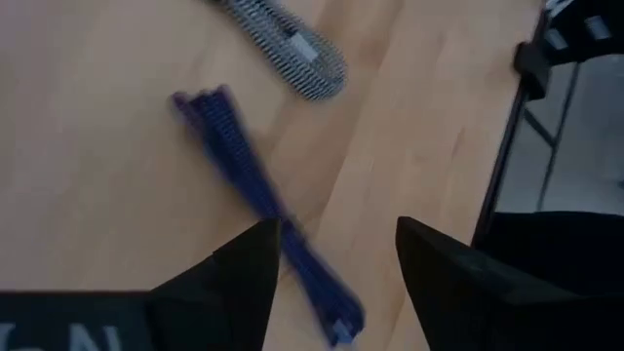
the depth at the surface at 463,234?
That's 272 mm.
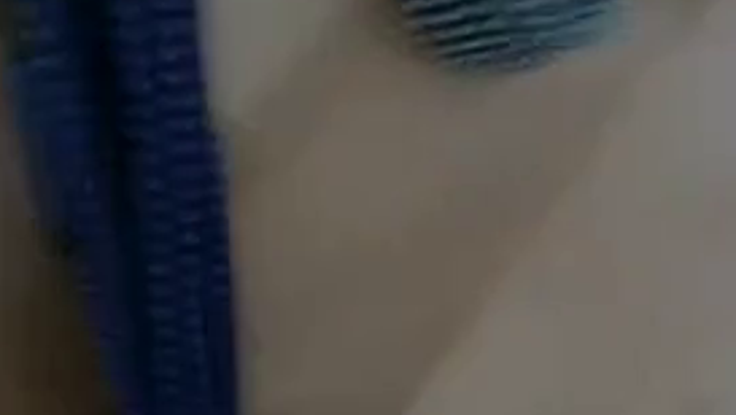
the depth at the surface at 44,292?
That's 97 mm.
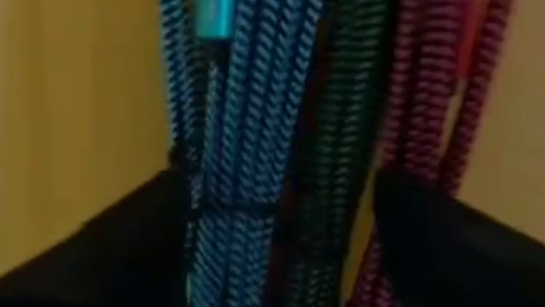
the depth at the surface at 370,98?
That's 102 mm.
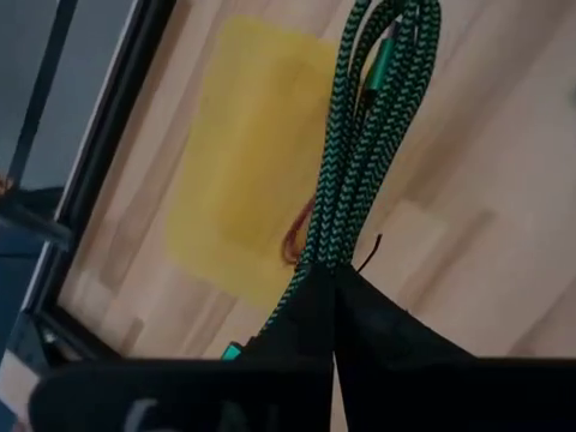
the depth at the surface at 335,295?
That's 85 mm.
